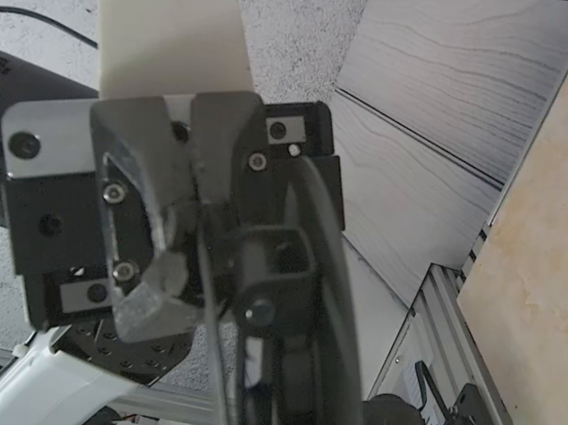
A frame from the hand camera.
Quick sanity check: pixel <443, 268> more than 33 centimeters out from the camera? Yes.
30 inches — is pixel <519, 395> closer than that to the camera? Yes.
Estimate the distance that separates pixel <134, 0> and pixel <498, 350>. 47.3 centimeters.
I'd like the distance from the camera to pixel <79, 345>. 33.8 centimeters.
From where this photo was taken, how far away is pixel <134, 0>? 15.6 centimeters.
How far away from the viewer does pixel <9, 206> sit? 17.5 centimeters.
